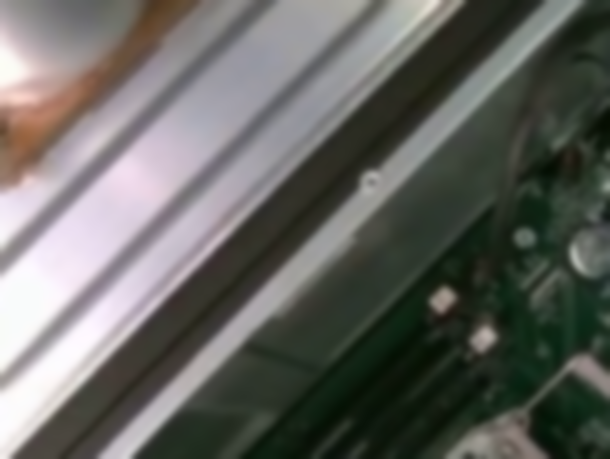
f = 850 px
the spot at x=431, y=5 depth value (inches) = 14.8
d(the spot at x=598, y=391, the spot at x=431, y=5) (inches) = 7.1
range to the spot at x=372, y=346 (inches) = 12.6
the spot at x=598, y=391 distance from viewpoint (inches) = 11.8
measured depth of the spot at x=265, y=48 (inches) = 15.2
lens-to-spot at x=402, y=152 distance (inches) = 7.2
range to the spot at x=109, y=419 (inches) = 7.2
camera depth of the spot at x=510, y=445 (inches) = 11.7
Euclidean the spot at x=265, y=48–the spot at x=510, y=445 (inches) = 7.9
